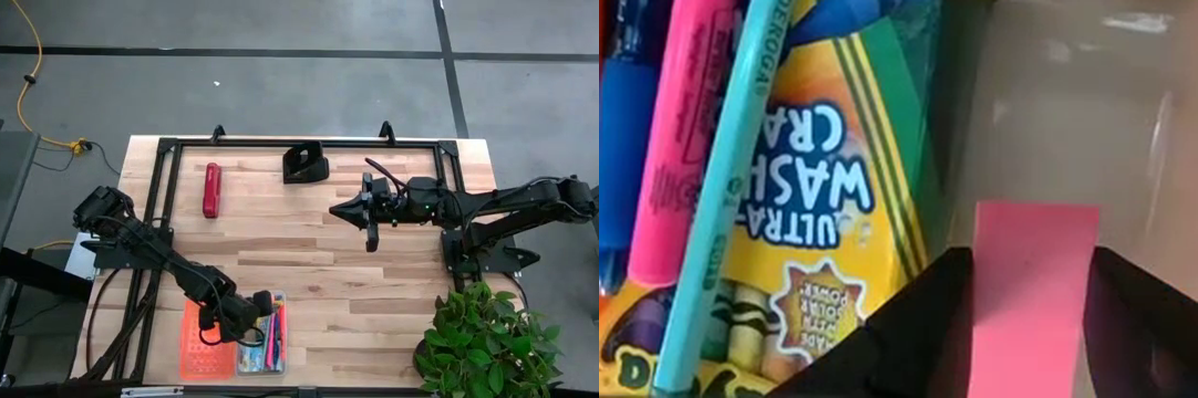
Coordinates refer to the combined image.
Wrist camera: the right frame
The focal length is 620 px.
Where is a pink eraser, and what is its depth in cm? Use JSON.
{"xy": [1030, 307], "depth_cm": 10.4}
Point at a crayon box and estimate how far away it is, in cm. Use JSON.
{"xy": [815, 185], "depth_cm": 11.9}
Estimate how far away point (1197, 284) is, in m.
0.132
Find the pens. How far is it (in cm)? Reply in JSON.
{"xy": [672, 50], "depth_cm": 11.2}
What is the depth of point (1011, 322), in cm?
10.5
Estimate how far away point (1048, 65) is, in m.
0.136
